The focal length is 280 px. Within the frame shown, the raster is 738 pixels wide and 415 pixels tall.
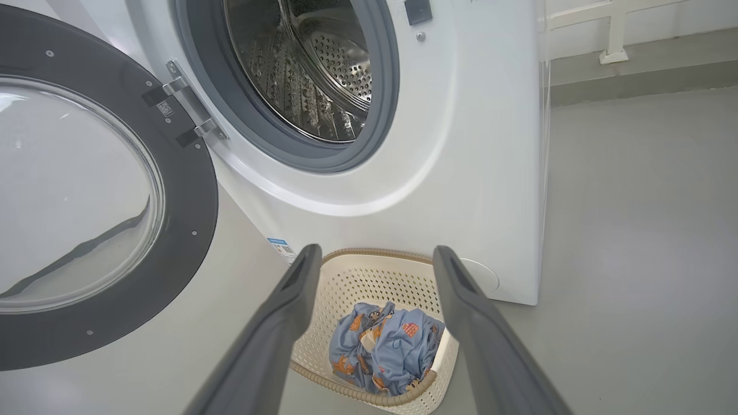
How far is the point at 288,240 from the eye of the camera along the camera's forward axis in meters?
0.668

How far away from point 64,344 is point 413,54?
65.7 cm

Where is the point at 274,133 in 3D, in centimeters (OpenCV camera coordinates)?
(-16.6, -17.6, 50.5)

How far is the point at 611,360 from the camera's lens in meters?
0.394

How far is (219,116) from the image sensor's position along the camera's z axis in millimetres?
487

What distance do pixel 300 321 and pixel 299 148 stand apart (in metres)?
0.457

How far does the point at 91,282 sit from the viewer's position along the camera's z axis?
1.445 feet

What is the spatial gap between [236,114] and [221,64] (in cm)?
7.9

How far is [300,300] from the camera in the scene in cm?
8.3

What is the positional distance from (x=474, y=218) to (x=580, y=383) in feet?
0.924

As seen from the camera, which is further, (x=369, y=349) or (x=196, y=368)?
(x=196, y=368)

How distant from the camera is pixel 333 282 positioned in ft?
1.922

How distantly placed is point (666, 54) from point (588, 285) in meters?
0.857

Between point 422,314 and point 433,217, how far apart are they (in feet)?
0.463

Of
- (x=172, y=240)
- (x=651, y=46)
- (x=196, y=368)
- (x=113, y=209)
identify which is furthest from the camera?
(x=651, y=46)

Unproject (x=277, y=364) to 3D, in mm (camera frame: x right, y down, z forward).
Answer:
(-22, 32, 67)

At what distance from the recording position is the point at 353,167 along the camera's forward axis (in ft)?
1.445

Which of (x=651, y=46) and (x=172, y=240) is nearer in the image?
(x=172, y=240)

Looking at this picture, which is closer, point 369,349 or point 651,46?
point 369,349

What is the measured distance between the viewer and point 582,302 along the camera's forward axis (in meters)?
0.466

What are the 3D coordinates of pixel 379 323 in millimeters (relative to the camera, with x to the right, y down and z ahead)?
(20, 156, 479)

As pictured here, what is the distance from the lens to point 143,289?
1.589 feet

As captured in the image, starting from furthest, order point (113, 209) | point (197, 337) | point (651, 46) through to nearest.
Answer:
point (651, 46) > point (197, 337) > point (113, 209)
